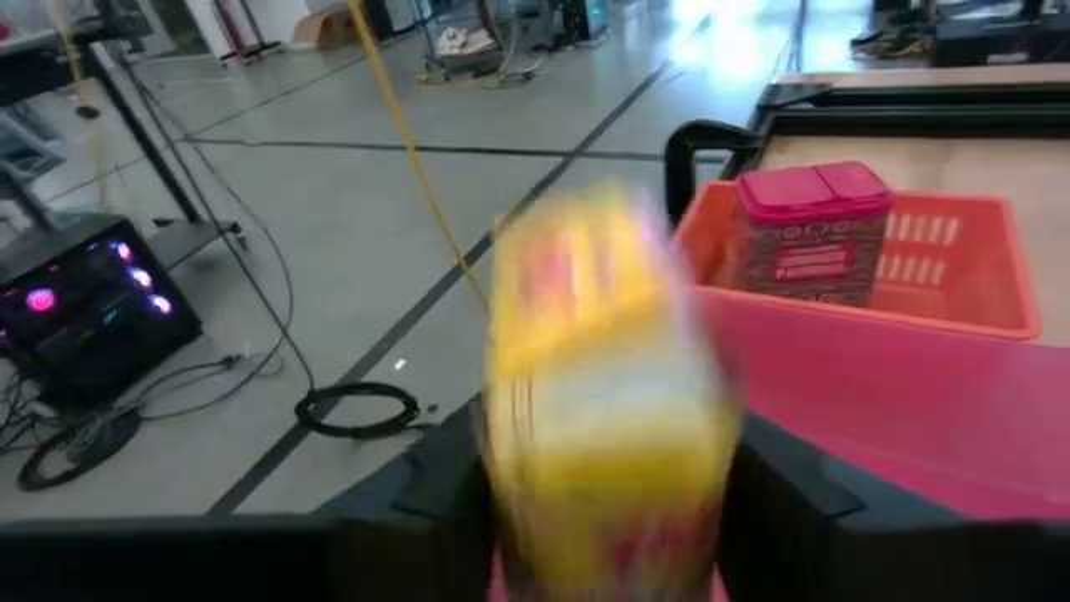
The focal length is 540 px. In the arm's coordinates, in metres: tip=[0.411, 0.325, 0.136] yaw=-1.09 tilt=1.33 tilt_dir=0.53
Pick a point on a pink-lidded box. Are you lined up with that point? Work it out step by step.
Pink-lidded box: pixel (815, 226)
Where the gripper would land if it went straight down: (589, 400)
Error right in the image ~ 0.110 m
Error up in the image ~ 0.150 m
Image right, in the arm's axes = (cos(yaw), sin(yaw)) = (cos(-1.09), sin(-1.09)) = (0.462, -0.887)
Image up, in the arm's axes = (-sin(yaw), cos(yaw)) = (0.887, 0.462)
Move = error right * image right + error up * image up = 0.110 * (0.462, -0.887) + 0.150 * (0.887, 0.462) = (0.184, -0.028) m
Goal = tip + move = (0.411, 0.325) + (0.184, -0.028) = (0.595, 0.297) m
Distance to move = sqrt(0.184**2 + (-0.028)**2) = 0.186 m
Lined up (within 0.02 m)? 0.186 >= 0.02, so no
